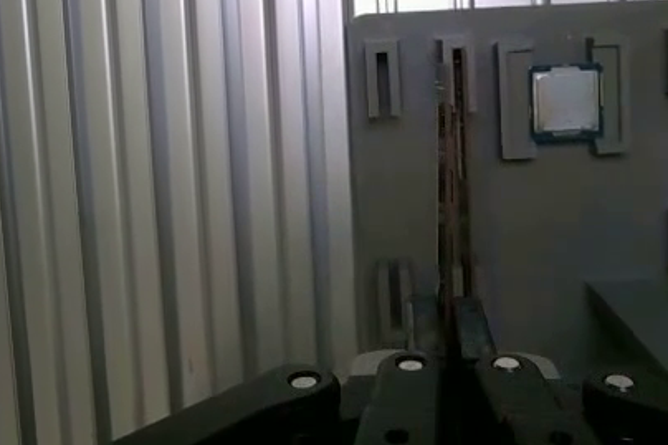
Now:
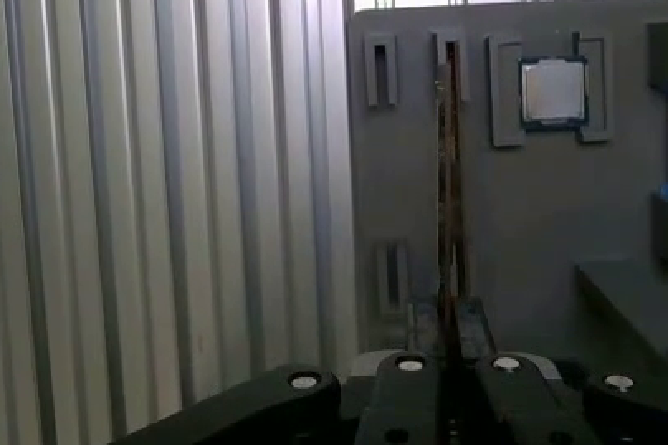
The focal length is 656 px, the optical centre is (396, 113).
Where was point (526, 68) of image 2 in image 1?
[537, 77]
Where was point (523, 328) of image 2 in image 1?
[533, 351]
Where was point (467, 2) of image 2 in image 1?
[473, 6]
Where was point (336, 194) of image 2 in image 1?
[335, 209]
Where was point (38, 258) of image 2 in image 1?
[20, 277]
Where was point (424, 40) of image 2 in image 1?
[428, 47]
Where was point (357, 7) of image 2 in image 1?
[357, 11]
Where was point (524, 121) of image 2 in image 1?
[535, 133]
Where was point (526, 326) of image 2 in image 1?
[536, 349]
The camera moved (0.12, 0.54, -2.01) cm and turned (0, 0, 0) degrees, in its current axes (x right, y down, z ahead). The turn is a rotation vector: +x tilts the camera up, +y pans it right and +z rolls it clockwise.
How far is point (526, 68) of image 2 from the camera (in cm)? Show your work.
Match in image 1: (537, 77)
Lens distortion: small
Corrected for the turn = (537, 77) rotated by (0, 0, 0) degrees = (537, 77)
Parallax in x = 537 − 526 = 11 px
Pixels from centre = 537 − 396 = 141 px
Depth = (focal length × move right − pixels from centre × move ahead) ÷ parallax = (656 × 0.12 − 141 × (-2.01)) ÷ 11 = (78.72 − (-283.41)) ÷ 11 = 362.13 ÷ 11 = 32.9 cm
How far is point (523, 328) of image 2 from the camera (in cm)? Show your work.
Match in image 1: (533, 351)
Lens distortion: small
Corrected for the turn = (533, 351) rotated by (0, 0, 0) degrees = (533, 351)
Parallax in y = 351 − 328 = 23 px
Pixels from centre = 351 − 113 = 238 px
Depth = (focal length × move down − pixels from centre × move ahead) ÷ parallax = (656 × 0.54 − 238 × (-2.01)) ÷ 23 = (354.24 − (-478.38)) ÷ 23 = 832.62 ÷ 23 = 36.2 cm
